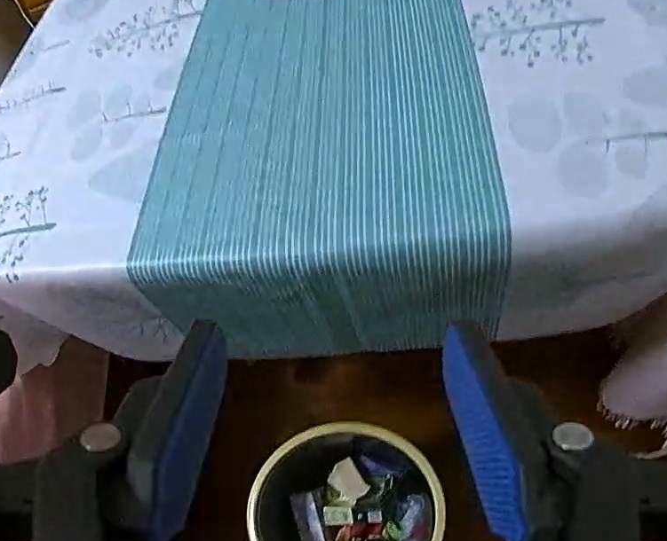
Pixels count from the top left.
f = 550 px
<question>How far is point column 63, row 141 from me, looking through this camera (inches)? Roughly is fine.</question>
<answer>About 16 in from the camera.</answer>
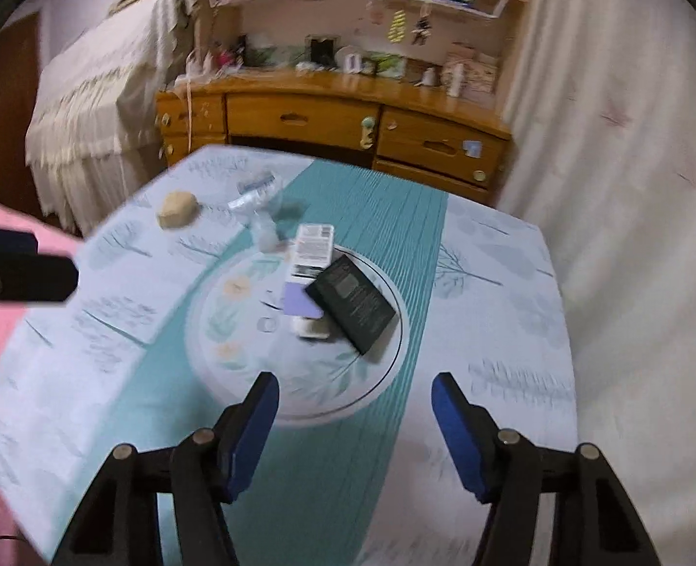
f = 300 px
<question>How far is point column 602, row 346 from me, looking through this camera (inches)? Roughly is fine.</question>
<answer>About 9 in from the camera.</answer>
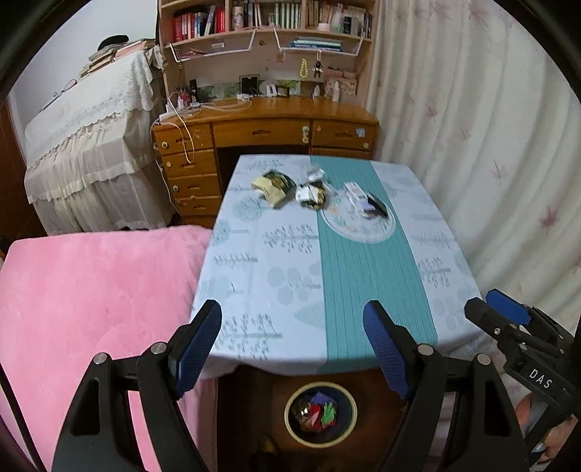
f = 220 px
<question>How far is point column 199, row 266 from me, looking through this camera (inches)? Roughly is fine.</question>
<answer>About 23 in from the camera.</answer>
